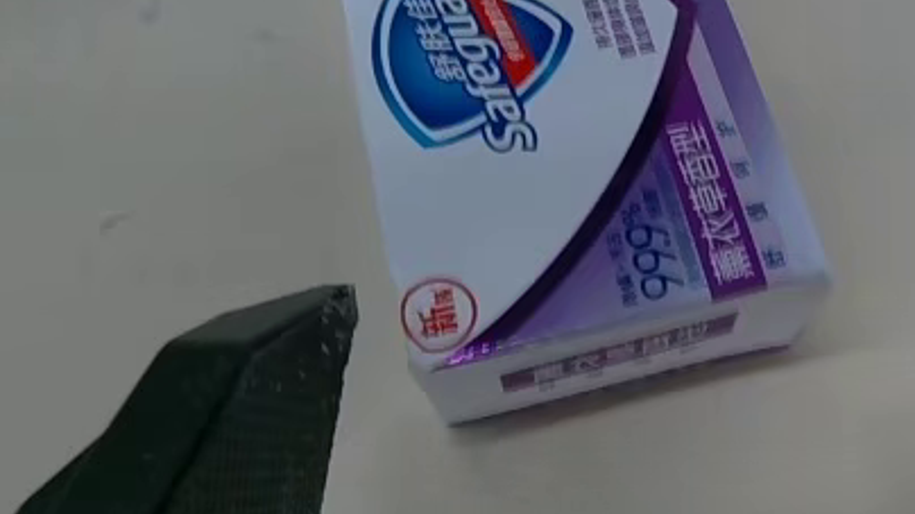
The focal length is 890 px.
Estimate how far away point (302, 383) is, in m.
0.085
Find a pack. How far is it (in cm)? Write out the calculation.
Position in the image: (558, 69)
Opposite edges: (360, 105), (733, 18)
Size in pixels = sqrt((733 - 360)^2 + (105 - 18)^2) = 383 px
Real size ≈ 5.9 cm
Distance from the camera = focal length * real size / size in pixels = 890 * 5.9 / 383 = 13.7 cm
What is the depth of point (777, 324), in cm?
13.4
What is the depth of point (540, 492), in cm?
14.2
